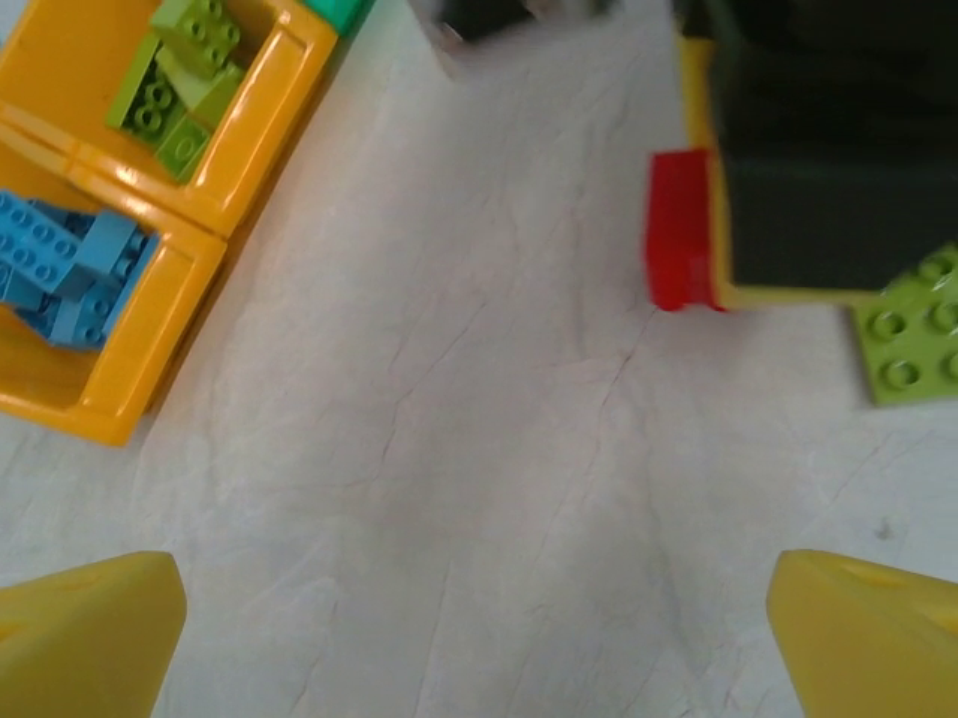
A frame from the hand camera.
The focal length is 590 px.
(1) Is the claim 'the green brick near <906, 329> is nearer the camera than the blue brick near <38, 247>' false?
Solution: no
(2) Does the blue brick near <38, 247> lie within pixel columns 0 to width / 2?
Solution: yes
(3) If the robot pushed the green brick near <906, 329> sideways toward the blue brick near <38, 247>, would it push to the left or right, as seen by the camera?
Solution: left
(4) To retreat from the green brick near <906, 329>, should a gripper at the image's centre head left or right in the picture?
Solution: left
